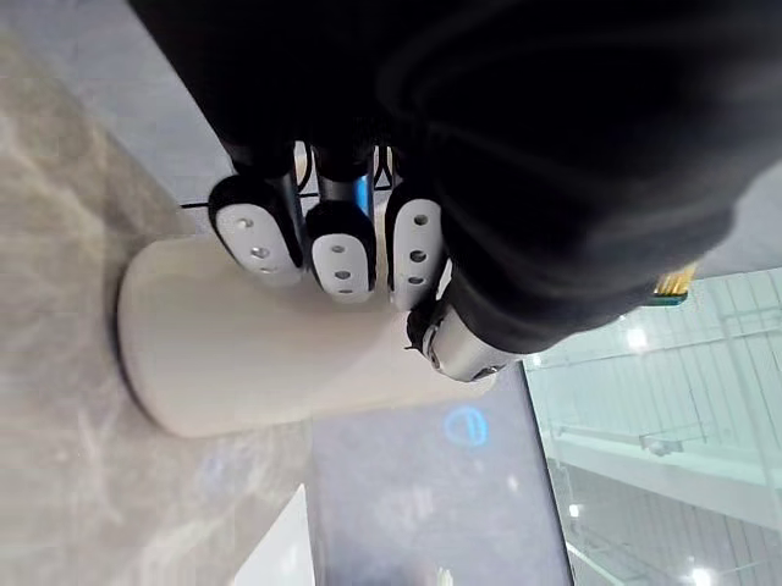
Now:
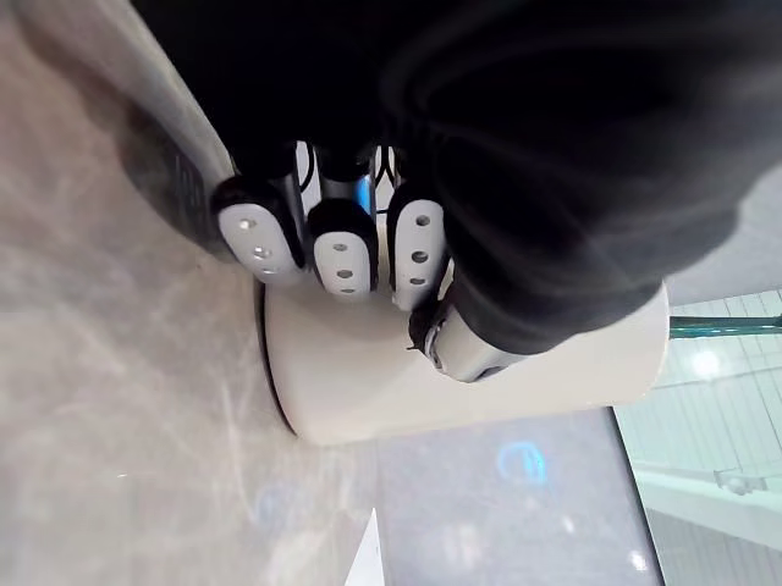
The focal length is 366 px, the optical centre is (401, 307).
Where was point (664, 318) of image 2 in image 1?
hidden
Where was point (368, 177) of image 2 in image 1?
on the gripper
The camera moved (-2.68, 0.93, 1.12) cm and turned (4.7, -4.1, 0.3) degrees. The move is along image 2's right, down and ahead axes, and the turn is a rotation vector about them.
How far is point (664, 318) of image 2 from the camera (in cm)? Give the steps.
In image 1: hidden, so can't triangulate
Depth by eye ≈ 12.3 cm
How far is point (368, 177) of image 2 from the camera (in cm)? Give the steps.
In image 1: it moves with the camera, so can't triangulate
Depth by eye ≈ 10.4 cm
